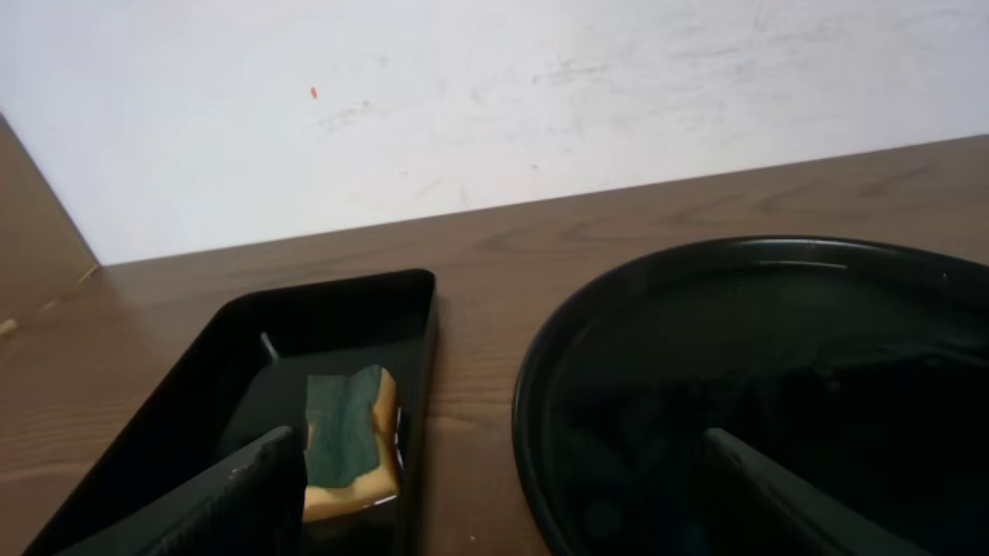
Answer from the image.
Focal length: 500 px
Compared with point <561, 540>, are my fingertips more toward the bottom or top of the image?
The fingertips are nearer the top of the image than point <561, 540>.
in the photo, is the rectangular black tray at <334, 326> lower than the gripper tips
No.
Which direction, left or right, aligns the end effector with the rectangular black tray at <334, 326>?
Left, as far as I can tell.
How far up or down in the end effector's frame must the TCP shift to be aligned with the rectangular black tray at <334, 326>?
It's 15.7 centimeters down.
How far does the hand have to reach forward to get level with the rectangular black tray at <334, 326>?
30.2 centimeters along the approach axis.
